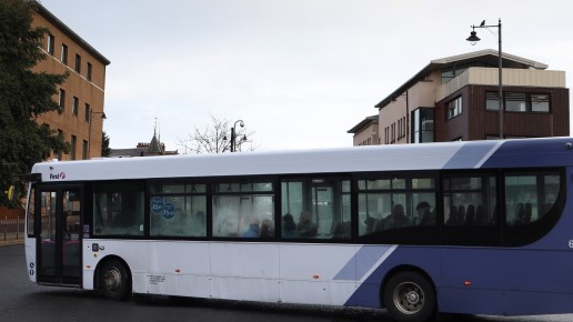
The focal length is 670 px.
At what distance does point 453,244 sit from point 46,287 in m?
9.74

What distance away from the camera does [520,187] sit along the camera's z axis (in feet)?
31.4

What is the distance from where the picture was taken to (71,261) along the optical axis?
13.5m

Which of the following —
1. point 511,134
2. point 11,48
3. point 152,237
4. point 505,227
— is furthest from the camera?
point 511,134

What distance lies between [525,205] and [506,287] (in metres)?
1.18

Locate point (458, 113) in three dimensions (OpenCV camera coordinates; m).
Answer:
(12.98, -3.57, 50.54)

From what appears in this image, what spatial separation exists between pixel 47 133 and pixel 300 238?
115 ft

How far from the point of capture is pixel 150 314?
1137 centimetres

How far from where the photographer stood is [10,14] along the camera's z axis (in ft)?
129

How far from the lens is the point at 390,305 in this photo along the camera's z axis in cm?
1022

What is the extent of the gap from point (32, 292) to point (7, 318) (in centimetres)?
355

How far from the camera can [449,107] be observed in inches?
2097

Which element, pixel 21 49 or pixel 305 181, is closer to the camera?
pixel 305 181

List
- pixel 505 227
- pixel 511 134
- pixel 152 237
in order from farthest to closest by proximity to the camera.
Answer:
1. pixel 511 134
2. pixel 152 237
3. pixel 505 227

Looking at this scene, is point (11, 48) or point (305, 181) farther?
point (11, 48)

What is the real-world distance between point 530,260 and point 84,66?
55935 mm

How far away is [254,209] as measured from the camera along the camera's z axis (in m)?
11.6

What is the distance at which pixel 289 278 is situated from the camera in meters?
11.1

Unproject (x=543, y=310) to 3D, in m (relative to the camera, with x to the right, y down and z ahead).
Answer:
(3.54, 2.06, 9.17)

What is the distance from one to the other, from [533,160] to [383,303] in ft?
10.2

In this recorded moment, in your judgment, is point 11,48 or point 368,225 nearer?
point 368,225

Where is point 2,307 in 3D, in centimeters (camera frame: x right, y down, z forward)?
(-502, 259, 1211)

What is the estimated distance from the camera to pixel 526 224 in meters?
9.45
